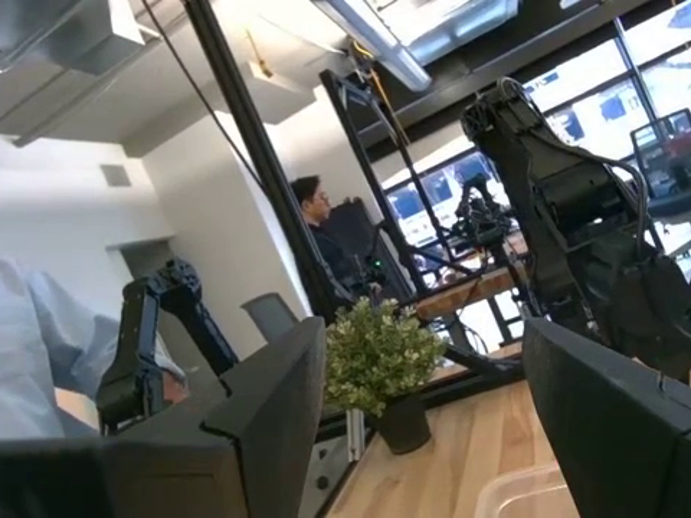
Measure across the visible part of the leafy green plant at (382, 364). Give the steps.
Physical size: about 16.1 cm
Opposite edges: (378, 415), (389, 300)
Size in pixels = sqrt((389 - 378)^2 + (415 - 300)^2) = 116 px
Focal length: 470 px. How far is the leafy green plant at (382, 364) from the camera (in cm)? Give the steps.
Distance from the camera = focal length * physical size / size in pixels = 470 * 16.1 / 116 = 65.2 cm
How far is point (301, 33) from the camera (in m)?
3.54
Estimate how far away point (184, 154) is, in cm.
416.1
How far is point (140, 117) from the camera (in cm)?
390.1
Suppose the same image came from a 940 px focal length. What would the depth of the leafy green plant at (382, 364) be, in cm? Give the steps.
Distance from the camera = focal length * physical size / size in pixels = 940 * 16.1 / 116 = 130.5 cm
